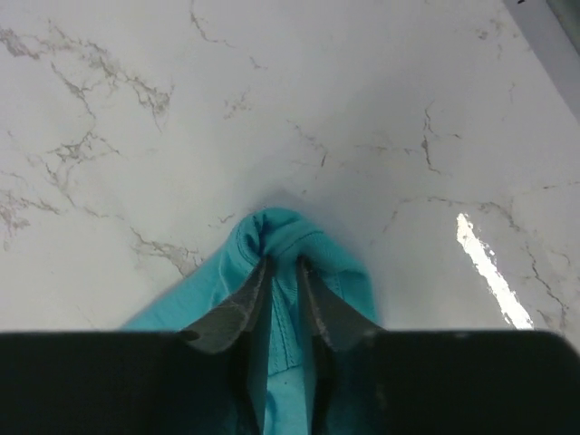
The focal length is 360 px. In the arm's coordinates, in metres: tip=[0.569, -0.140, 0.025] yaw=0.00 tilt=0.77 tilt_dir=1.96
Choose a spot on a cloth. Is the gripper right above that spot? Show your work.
Cloth: pixel (278, 233)
Spot straight below the gripper: (287, 264)
Error right in the picture ~ -0.003 m
Error up in the picture ~ 0.014 m
Picture right, in the arm's axes = (cos(yaw), sin(yaw)) = (cos(0.00), sin(0.00)) = (1.000, 0.000)
Picture up, in the arm's axes = (-sin(yaw), cos(yaw)) = (0.000, 1.000)
Move = error right * picture right + error up * picture up = -0.003 * (1.000, 0.000) + 0.014 * (0.000, 1.000) = (-0.003, 0.014) m
Target = tip + move = (0.569, -0.140) + (-0.003, 0.014) = (0.566, -0.126) m
Distance to move = sqrt((-0.003)**2 + 0.014**2) = 0.014 m
Lined up (within 0.02 m)? 0.014 < 0.02, so yes
